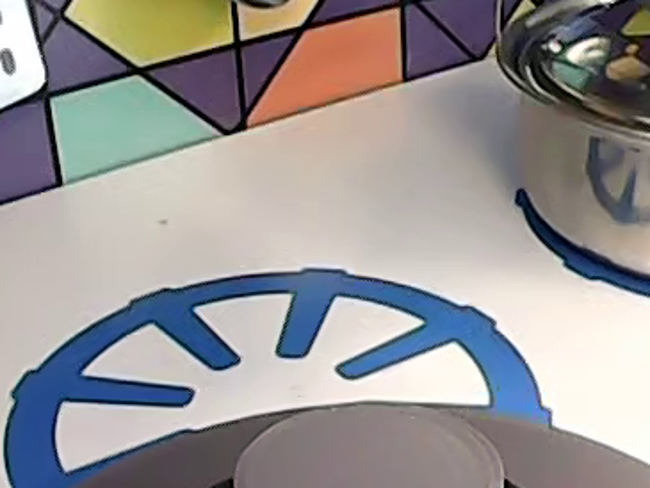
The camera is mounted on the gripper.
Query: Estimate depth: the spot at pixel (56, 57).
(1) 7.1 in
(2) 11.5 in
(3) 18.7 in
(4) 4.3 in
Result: 2
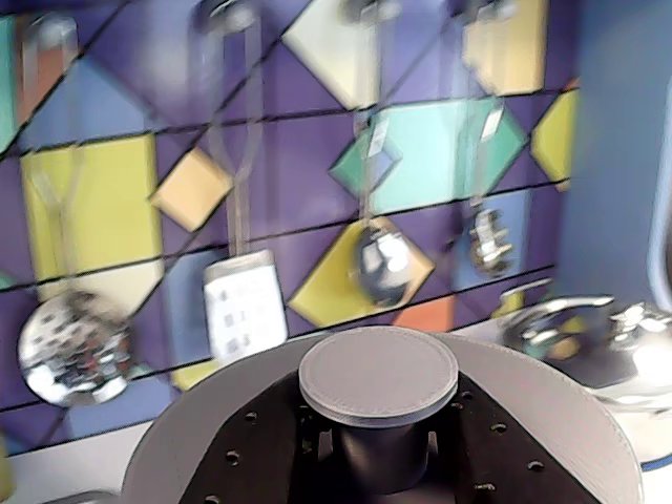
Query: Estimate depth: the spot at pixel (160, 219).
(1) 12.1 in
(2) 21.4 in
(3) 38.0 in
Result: 1
